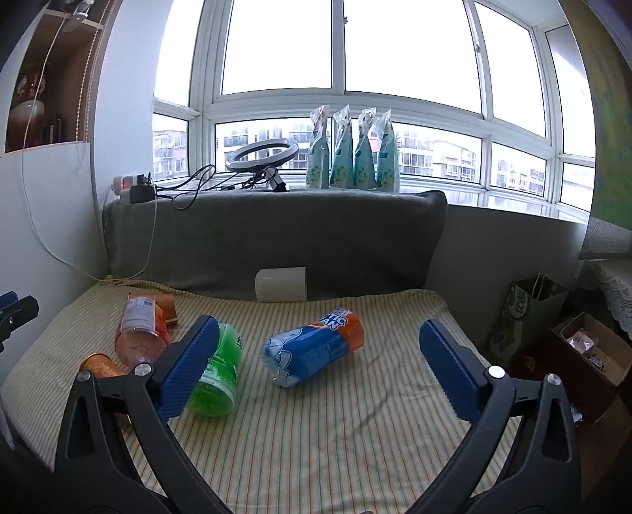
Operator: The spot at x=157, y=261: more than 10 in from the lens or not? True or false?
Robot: True.
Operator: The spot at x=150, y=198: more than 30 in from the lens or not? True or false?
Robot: False.
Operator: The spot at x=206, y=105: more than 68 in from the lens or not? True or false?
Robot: False.
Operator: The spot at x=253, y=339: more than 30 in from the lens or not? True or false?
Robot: False.
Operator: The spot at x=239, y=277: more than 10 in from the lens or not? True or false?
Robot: True.
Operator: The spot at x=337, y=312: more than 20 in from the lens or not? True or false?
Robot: False.
